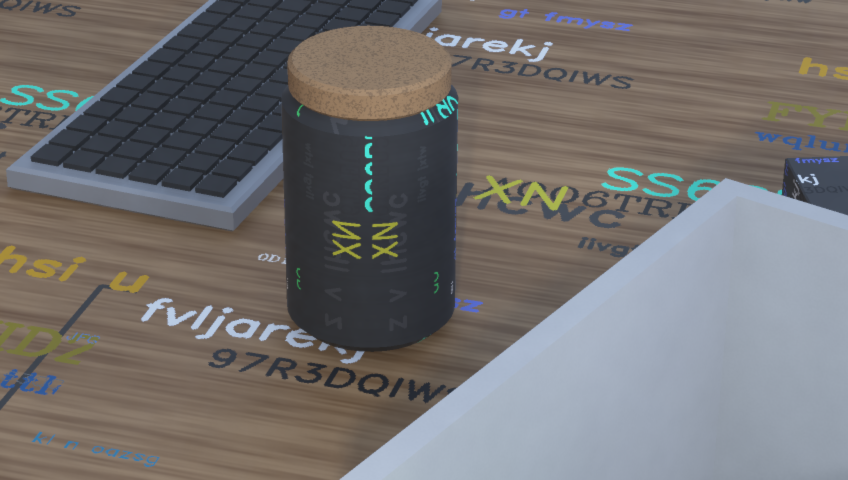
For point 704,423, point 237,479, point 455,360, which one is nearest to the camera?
point 704,423

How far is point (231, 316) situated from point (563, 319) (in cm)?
35.7

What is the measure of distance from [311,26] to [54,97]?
0.518ft

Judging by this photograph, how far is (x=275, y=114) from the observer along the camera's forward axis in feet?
3.917

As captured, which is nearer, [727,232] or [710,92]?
[727,232]

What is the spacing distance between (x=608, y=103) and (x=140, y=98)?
0.263 metres

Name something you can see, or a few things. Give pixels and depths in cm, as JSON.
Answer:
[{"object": "keyboard", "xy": [197, 113], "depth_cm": 119.1}]

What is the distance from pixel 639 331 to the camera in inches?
29.46

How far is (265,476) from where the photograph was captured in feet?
3.033

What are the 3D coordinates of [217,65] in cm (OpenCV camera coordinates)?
(-11.7, -9.9, 124.6)

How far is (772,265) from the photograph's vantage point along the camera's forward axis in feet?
2.583

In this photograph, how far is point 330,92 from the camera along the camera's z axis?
949 millimetres

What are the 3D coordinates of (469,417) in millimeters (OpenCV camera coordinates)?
(14, 54, 664)

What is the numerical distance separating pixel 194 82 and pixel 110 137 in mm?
80

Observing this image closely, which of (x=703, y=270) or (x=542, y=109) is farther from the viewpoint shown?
(x=542, y=109)

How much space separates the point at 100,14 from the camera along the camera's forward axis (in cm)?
135.2

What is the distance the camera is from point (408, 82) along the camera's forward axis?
3.126 feet

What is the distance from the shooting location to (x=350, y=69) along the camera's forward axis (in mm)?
964
